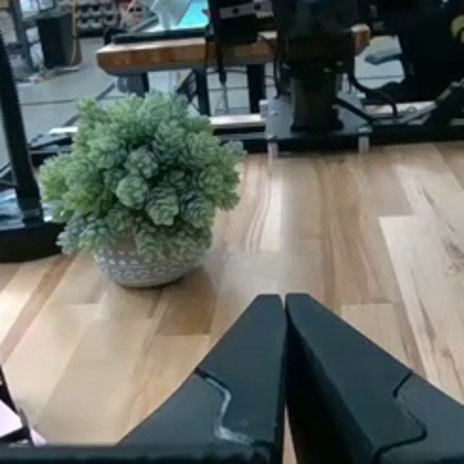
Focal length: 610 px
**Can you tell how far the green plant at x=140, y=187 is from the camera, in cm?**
40 centimeters

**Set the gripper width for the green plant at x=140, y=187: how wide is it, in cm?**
14 centimeters

